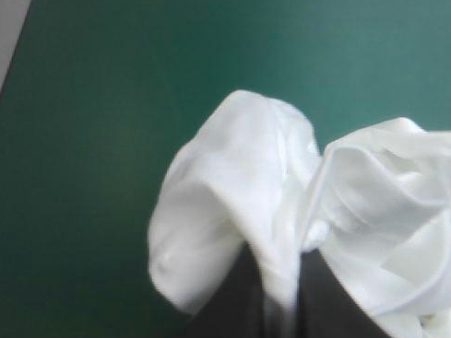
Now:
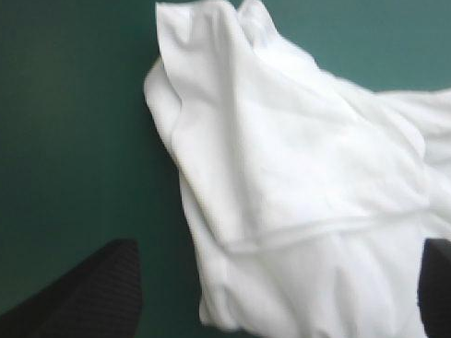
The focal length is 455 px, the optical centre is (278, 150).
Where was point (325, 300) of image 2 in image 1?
out of view
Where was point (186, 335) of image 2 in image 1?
out of view
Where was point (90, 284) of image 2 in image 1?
on the gripper
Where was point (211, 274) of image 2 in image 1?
out of view
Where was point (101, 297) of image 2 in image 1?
on the gripper
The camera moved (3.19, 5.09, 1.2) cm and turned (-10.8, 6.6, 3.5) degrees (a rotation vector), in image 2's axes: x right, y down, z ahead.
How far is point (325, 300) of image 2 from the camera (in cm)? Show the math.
In image 1: out of view, so can't triangulate
Estimated depth ≈ 27.9 cm
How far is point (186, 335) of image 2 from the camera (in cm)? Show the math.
In image 1: out of view, so can't triangulate
Estimated depth ≈ 29.8 cm
